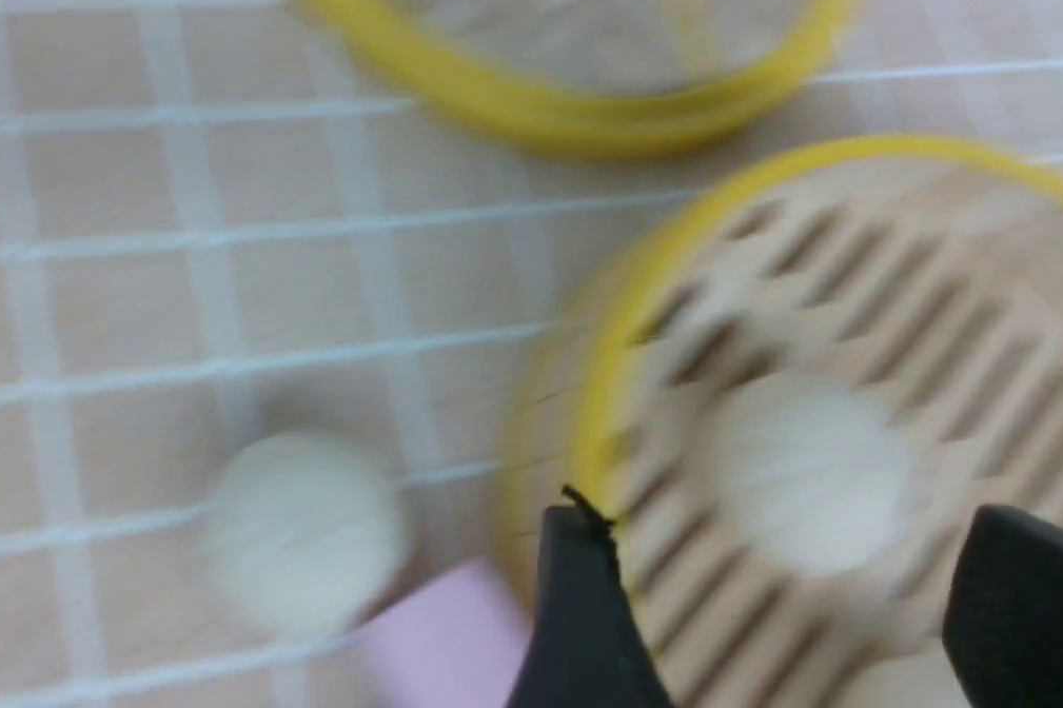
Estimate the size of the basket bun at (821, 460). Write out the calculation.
Actual size ≈ 4.7 cm
Edge pixels: (758, 549), (868, 394)
Apparent size = √((868 - 758)² + (549 - 394)²) = 190 px
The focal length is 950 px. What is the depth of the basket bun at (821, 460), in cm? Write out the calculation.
Depth = focal length × actual size / apparent size = 950 × 4.7 / 190 = 23.5 cm
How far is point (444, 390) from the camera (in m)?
0.272
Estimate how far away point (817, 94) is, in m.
0.330
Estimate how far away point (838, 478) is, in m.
0.226
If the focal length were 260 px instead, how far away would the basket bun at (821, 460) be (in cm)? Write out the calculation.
Depth = focal length × actual size / apparent size = 260 × 4.7 / 190 = 6.4 cm
